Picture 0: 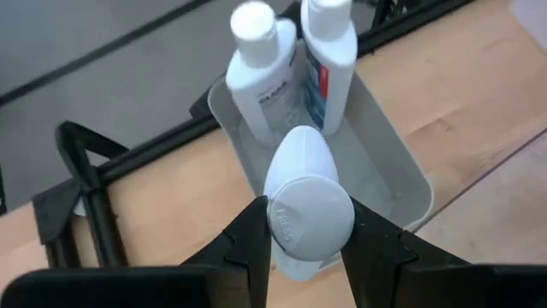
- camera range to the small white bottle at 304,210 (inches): 3.3
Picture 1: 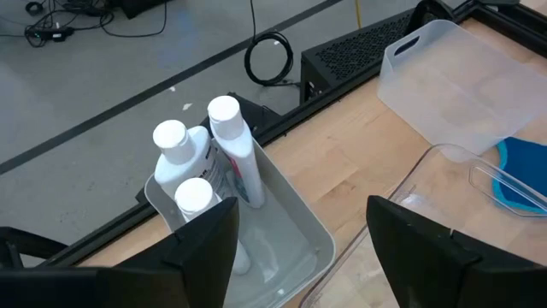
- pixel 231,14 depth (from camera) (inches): 75.9
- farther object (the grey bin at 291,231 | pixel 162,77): pixel 162,77
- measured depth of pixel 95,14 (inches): 78.8
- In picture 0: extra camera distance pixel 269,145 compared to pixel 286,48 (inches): 4.8
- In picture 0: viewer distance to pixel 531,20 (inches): 12.5
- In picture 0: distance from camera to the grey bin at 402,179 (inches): 10.1
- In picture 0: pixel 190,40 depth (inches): 56.4
